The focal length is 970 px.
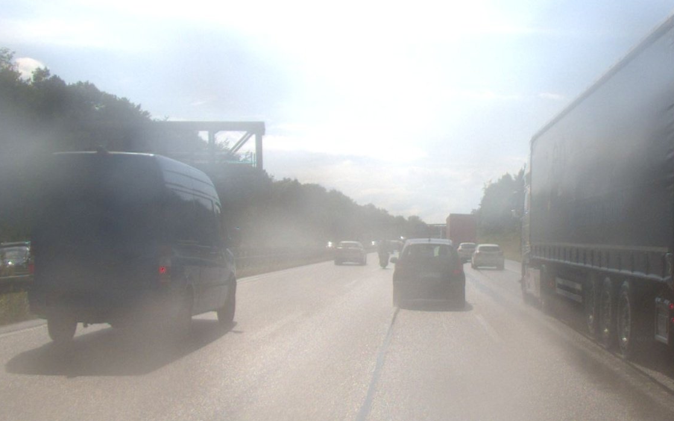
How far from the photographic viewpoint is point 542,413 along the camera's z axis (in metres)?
8.76

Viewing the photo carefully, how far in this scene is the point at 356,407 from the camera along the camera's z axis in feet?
30.0

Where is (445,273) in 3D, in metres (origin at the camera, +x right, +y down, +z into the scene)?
(2.50, 1.39, 22.34)

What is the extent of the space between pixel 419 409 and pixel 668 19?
4998 millimetres

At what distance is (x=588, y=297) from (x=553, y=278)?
370cm

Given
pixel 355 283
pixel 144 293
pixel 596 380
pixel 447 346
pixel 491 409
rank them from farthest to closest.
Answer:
pixel 355 283, pixel 447 346, pixel 144 293, pixel 596 380, pixel 491 409

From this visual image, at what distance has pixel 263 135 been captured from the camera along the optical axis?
2242 inches

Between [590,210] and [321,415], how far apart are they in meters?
8.12

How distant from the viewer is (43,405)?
947 cm

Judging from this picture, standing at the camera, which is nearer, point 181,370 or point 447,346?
point 181,370

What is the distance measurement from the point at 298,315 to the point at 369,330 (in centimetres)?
387

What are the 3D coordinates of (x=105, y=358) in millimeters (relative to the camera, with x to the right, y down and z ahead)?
(-3004, 1840, 13078)

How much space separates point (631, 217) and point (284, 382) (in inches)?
194

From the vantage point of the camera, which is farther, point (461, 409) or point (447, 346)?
point (447, 346)

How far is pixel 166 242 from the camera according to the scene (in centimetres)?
1346

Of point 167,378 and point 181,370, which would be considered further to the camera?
point 181,370

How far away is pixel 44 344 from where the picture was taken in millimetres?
13659

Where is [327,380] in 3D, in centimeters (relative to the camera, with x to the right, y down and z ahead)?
(-10, 183, 1098)

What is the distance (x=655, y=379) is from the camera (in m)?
9.87

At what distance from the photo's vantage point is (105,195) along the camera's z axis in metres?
13.0

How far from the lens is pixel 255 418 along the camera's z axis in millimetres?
8736

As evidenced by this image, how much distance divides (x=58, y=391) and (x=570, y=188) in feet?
34.3

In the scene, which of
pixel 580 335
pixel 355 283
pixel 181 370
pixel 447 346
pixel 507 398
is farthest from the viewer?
pixel 355 283
